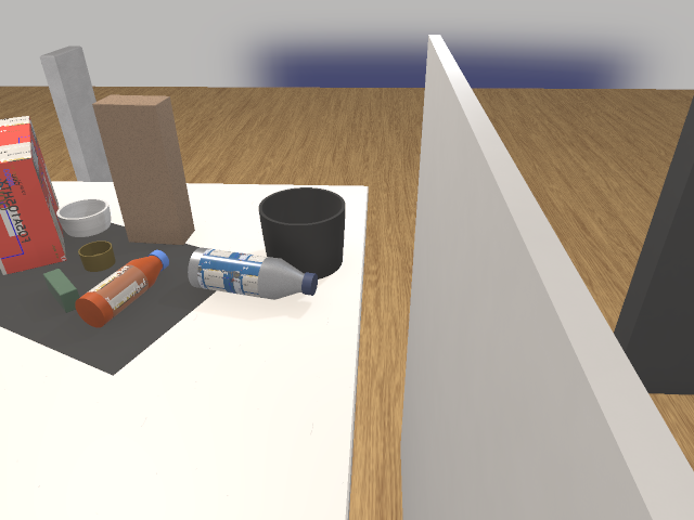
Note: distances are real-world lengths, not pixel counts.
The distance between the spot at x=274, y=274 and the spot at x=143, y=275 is 7.3 inches.
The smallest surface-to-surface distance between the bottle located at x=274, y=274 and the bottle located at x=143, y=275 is 2.1 inches.
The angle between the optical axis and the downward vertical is 58 degrees.
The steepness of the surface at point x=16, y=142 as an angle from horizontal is 0 degrees.
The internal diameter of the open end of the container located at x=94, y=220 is 2.9 inches.
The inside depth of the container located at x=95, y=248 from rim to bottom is 0.8 inches.
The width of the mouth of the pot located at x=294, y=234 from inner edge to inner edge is 4.6 inches.
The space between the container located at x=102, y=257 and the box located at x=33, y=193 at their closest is 1.3 inches.
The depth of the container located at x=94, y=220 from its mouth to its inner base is 1.3 inches.
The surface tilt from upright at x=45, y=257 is 0 degrees.
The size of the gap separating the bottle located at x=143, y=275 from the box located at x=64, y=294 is 1.0 inches.
